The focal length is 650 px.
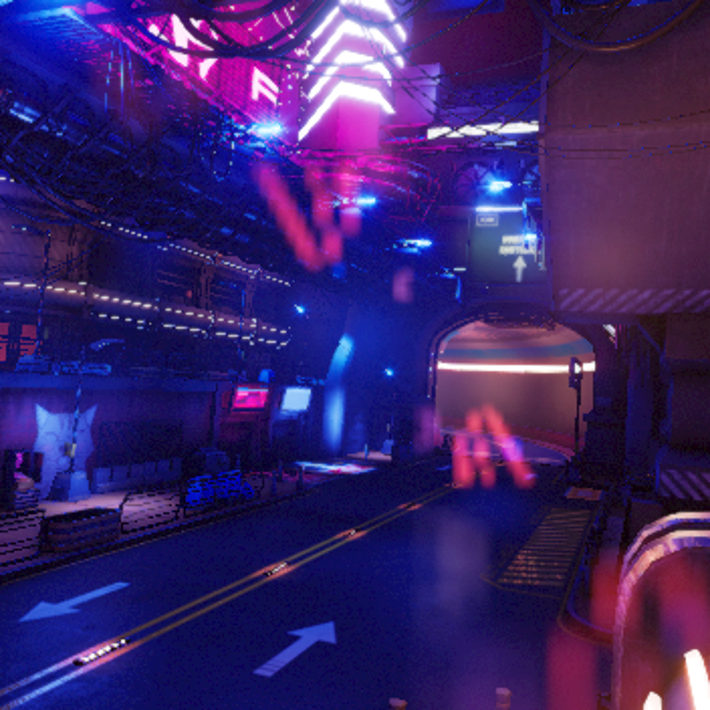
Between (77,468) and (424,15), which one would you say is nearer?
(77,468)

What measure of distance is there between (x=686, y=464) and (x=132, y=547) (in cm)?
1573

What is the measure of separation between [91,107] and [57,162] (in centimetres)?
188

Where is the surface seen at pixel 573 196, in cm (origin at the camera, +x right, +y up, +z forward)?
(511, 367, 1450)

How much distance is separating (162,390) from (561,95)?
73.8 feet

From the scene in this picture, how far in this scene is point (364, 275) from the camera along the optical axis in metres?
36.9

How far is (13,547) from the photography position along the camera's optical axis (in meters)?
18.7

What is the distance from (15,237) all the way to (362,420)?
981 inches

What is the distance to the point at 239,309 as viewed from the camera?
153 feet

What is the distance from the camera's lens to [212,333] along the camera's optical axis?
4226cm

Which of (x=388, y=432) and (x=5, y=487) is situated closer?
(x=5, y=487)

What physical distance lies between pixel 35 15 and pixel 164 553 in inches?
552

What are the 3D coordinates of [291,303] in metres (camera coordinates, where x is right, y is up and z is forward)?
(-4.76, 4.06, 51.32)

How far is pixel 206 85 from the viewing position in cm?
3683

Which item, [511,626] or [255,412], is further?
[255,412]

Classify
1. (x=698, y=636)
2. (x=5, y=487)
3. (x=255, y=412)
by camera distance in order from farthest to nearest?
1. (x=255, y=412)
2. (x=5, y=487)
3. (x=698, y=636)

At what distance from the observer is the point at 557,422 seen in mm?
66970

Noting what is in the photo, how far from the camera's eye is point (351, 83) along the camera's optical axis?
51.6 meters

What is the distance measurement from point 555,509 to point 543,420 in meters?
42.4

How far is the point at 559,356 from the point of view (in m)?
66.1

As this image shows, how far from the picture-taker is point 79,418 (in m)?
26.6

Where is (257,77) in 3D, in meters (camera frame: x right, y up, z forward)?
(-6.35, 18.56, 43.72)

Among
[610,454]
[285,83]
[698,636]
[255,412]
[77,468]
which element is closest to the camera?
[698,636]
